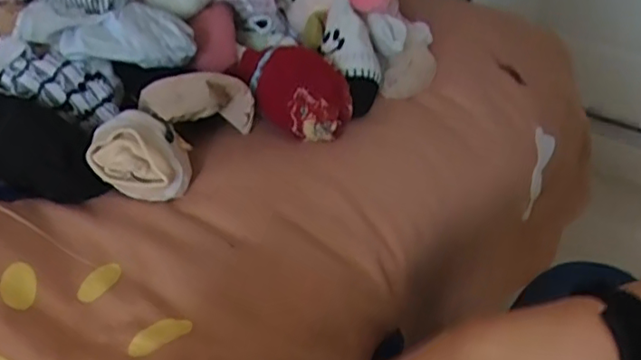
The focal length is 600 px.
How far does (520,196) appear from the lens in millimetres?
635

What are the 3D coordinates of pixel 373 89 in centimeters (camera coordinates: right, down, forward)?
(4.7, -8.1, 53.5)

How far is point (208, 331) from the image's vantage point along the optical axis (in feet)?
1.05

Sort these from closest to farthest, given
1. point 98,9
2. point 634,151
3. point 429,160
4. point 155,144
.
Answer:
point 155,144
point 98,9
point 429,160
point 634,151

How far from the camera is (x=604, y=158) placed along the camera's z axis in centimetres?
134.5

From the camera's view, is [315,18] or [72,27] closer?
[72,27]

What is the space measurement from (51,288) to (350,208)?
198 mm

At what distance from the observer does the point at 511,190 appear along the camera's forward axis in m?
0.60

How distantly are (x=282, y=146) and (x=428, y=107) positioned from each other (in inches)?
7.31

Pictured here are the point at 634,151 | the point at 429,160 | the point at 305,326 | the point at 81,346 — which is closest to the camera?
the point at 81,346

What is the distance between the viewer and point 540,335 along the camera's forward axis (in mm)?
309

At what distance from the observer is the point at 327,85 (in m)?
0.46

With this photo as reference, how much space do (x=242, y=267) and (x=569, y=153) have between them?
24.75 inches

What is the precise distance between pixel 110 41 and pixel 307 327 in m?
0.25

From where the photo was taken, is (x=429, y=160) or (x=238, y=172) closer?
(x=238, y=172)

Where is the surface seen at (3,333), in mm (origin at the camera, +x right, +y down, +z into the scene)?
(-158, 76, 299)

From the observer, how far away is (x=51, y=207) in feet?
1.30

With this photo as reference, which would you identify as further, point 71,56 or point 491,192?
point 491,192

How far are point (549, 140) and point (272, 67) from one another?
0.39m

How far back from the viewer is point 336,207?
421 mm

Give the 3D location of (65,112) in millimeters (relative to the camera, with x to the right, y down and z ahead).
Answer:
(-187, -49, 440)

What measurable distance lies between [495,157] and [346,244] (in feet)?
0.76

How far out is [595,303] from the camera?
0.32 m
